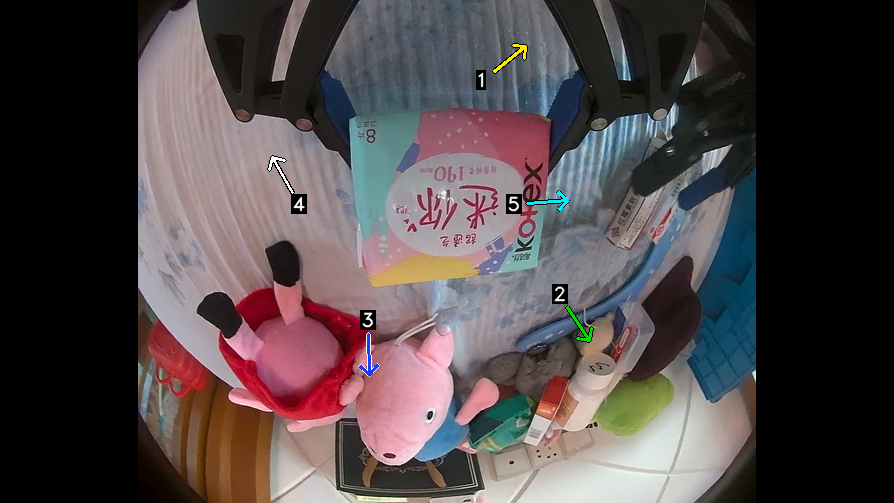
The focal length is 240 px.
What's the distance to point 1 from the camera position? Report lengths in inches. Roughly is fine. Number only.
4

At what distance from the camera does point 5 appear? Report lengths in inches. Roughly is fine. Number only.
6

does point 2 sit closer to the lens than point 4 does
No

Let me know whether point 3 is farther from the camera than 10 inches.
No

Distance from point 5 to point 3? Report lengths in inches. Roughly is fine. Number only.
7

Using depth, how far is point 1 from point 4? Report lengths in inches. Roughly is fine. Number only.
6

